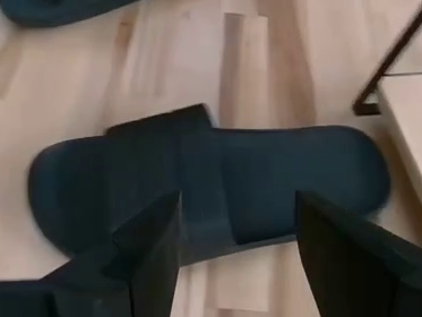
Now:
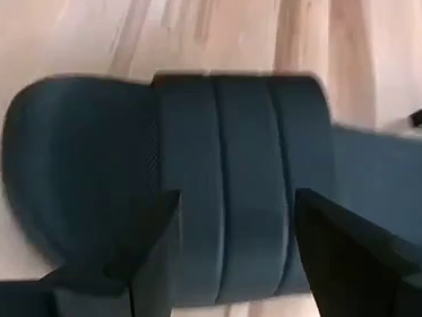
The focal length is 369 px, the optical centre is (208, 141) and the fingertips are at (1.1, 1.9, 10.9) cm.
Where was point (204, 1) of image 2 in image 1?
[160, 68]
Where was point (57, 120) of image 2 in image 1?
[56, 169]
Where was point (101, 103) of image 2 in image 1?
[81, 153]
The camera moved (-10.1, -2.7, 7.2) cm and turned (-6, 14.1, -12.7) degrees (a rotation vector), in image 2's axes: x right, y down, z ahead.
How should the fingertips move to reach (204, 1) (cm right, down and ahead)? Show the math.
Same point in image 1: (160, 68)
Lens distortion: small
Corrected for the turn = (160, 68) rotated by (6, -14.1, 12.7) degrees = (84, 1)
Disparity in x = 84 - 204 = -120 px
Pixels from centre = 84 - 208 = -124 px
Depth = (focal length * move right - pixels from centre * move ahead) / disparity = (369 * (-10.1) - (-124) * 7.2) / (-120) = (-3726.9 - (-892.8)) / (-120) = -2834.1 / (-120) = 23.6 cm
Right of the camera = (x - centre x) * depth / focal length = (204 - 208) * 23.6 / 369 = -0.3 cm
Down from the camera = (y - centre y) * depth / focal length = (1 - 141) * 23.6 / 369 = -9.0 cm
From the fingertips = (right, down, depth) - fingertips = (-0.3, -9.0, 23.6) - (1.1, 1.9, 10.9) = (-1.4, -10.9, 12.7) cm
Is that point where the fingertips would close? no
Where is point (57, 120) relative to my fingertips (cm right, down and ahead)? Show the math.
Same point in image 1: (56, 169)
Lens distortion: small
Corrected for the turn = (56, 169) rotated by (6, -14.1, 12.7) degrees = (-63, 81)
Disparity in x = -63 - 57 = -120 px
Pixels from centre = -63 - 208 = -271 px
Depth = (focal length * move right - pixels from centre * move ahead) / disparity = (369 * (-10.1) - (-271) * 7.2) / (-120) = (-3726.9 - (-1951.2)) / (-120) = -1775.7 / (-120) = 14.8 cm
Right of the camera = (x - centre x) * depth / focal length = (57 - 208) * 14.8 / 369 = -6.1 cm
Down from the camera = (y - centre y) * depth / focal length = (120 - 141) * 14.8 / 369 = -0.8 cm
From the fingertips = (right, down, depth) - fingertips = (-6.1, -0.8, 14.8) - (1.1, 1.9, 10.9) = (-7.2, -2.7, 3.9) cm
Is that point where the fingertips would close? no
